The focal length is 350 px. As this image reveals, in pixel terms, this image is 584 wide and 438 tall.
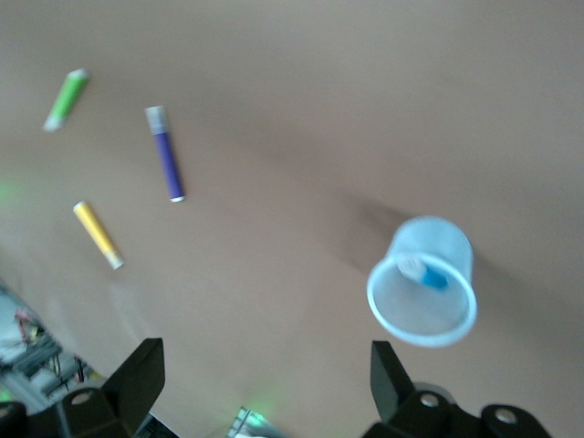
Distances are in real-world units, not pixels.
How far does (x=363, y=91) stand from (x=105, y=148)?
1.348 feet

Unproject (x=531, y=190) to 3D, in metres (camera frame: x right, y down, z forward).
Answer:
(0.214, -0.027, 0.316)

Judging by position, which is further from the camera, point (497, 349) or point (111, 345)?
point (111, 345)

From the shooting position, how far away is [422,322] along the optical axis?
13.50 inches

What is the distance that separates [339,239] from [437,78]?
0.654 ft

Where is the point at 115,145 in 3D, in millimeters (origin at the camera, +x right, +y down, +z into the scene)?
(-270, -113, 530)

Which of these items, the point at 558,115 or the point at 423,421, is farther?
the point at 558,115

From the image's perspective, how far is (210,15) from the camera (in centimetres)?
38.7

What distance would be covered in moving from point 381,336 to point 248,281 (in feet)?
0.65

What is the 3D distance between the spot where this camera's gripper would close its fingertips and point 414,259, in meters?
0.18

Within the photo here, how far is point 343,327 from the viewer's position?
1.547 ft

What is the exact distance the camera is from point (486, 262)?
14.09 inches

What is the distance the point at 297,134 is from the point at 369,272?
182 millimetres

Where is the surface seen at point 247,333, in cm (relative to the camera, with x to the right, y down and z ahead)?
(-7.4, 18.0, 56.0)

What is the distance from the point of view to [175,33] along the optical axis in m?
0.41

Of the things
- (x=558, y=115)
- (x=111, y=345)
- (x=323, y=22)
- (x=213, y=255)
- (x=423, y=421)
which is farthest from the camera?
(x=111, y=345)

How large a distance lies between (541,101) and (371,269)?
233mm

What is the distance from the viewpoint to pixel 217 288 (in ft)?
1.81

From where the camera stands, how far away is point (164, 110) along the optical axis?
0.47m

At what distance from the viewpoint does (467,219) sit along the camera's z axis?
350 millimetres

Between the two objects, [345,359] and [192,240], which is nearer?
[345,359]

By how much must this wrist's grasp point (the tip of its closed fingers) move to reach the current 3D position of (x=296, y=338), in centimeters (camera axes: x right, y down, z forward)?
(1.4, 11.3, 35.5)

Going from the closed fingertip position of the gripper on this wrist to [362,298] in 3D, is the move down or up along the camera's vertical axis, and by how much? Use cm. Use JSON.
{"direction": "down", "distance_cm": 3.8}

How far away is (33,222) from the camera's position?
723 mm

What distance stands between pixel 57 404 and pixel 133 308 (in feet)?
2.09

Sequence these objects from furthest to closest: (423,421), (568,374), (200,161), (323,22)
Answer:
(200,161), (568,374), (323,22), (423,421)

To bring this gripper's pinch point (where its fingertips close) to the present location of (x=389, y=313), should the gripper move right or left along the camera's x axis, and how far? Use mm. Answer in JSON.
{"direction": "right", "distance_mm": 103}
